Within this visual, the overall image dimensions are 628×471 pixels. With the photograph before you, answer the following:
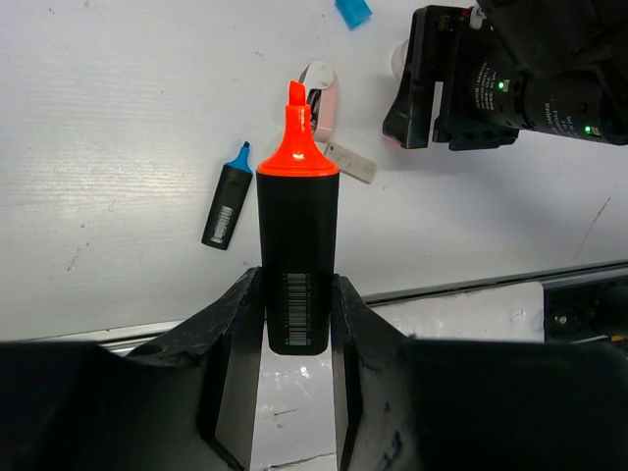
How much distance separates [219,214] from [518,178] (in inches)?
13.73

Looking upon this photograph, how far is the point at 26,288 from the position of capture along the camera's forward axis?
0.310 m

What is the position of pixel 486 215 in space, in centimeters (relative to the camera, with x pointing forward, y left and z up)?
(44.2, -19.8, 2.7)

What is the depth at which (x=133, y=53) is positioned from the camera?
1.069 ft

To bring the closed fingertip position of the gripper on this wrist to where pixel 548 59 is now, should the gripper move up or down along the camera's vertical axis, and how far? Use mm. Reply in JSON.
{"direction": "up", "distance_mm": 105}

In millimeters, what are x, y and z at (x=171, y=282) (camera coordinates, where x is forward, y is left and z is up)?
(343, 127, -38)

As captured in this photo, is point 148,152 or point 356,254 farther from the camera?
point 356,254

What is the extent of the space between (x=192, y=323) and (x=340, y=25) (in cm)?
37.5

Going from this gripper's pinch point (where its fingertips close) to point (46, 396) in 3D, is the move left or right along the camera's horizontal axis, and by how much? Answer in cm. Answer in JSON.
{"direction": "left", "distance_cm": 1.6}

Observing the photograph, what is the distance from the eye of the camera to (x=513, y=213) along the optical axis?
1.490ft

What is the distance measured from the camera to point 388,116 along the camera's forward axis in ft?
1.184

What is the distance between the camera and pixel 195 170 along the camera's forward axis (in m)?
0.345

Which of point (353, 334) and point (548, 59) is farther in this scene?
point (548, 59)

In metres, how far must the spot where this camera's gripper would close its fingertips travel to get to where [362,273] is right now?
0.256

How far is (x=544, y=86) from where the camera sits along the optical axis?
21.8 cm

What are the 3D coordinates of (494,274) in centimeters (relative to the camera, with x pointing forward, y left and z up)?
(45.0, -21.1, -4.1)

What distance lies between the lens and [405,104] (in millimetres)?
331

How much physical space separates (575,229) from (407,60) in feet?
1.121

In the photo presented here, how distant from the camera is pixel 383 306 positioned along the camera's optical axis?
0.403 metres

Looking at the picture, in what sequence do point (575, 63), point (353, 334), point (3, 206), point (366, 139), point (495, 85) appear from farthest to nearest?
point (366, 139) → point (3, 206) → point (495, 85) → point (575, 63) → point (353, 334)

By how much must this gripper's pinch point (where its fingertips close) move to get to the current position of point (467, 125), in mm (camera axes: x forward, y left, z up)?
(144, -123, 104)

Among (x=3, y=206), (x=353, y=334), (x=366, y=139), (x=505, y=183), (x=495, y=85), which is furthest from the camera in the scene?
(x=505, y=183)

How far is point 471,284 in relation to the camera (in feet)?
1.447

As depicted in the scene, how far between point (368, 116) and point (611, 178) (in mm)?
355

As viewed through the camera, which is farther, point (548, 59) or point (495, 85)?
point (495, 85)

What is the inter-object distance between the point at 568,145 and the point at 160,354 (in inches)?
22.28

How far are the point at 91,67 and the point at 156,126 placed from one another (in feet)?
0.221
